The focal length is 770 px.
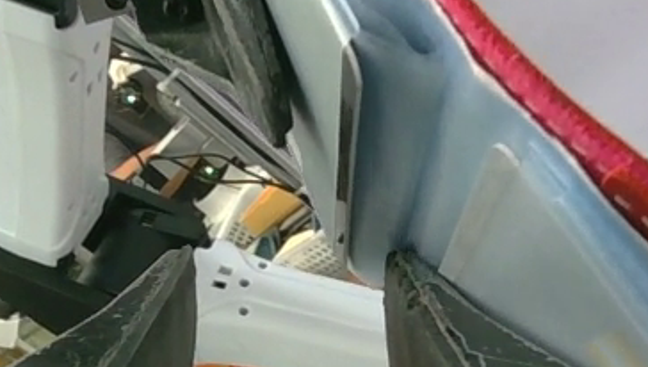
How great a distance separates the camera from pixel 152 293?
116 millimetres

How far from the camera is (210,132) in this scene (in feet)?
2.485

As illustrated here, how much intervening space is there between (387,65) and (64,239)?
0.356 m

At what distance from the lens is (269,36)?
0.129 metres

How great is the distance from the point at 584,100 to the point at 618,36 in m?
0.068

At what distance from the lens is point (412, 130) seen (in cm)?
10.6

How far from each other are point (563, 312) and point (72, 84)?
296mm

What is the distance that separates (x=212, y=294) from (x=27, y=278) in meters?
0.103

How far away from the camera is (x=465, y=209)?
108mm

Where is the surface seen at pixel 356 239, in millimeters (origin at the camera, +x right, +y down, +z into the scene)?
(6, 11, 145)

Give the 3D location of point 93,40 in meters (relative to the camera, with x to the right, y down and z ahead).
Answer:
(-0.104, -0.064, 0.341)

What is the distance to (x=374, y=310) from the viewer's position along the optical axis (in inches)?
17.28

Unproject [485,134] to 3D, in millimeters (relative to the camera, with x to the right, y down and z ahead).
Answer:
(19, -6, 93)

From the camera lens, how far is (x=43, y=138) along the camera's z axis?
369mm

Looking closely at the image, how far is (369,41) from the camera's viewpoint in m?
0.101

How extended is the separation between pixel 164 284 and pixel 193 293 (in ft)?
0.047

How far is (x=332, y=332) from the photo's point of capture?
429 millimetres

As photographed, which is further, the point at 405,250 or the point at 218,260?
the point at 218,260
